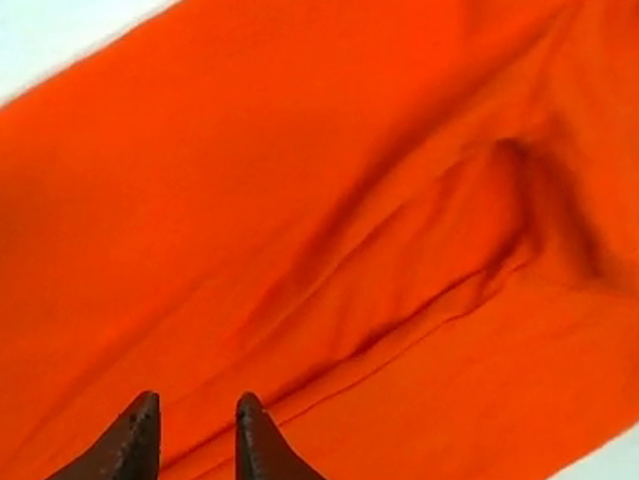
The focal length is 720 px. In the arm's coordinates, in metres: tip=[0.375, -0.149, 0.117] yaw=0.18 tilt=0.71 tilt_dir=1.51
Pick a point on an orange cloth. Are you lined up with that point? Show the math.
Orange cloth: at (451, 180)
Going straight down, the gripper lands at: (142, 349)
Gap right in the image ≈ 0.108 m
Gap up in the image ≈ 0.058 m
Image right, in the arm's axes = (cos(yaw), sin(yaw)) = (cos(0.18), sin(0.18)) = (0.984, 0.179)
Image up, in the arm's axes = (-sin(yaw), cos(yaw)) = (-0.179, 0.984)
Move = gap right * image right + gap up * image up = 0.108 * (0.984, 0.179) + 0.058 * (-0.179, 0.984) = (0.096, 0.076) m
New position = tip + move = (0.375, -0.149) + (0.096, 0.076) = (0.471, -0.073) m
Length of the move = sqrt(0.096^2 + 0.076^2) = 0.122 m
Lined up (within 0.02 m)? 0.122 >= 0.02, so no
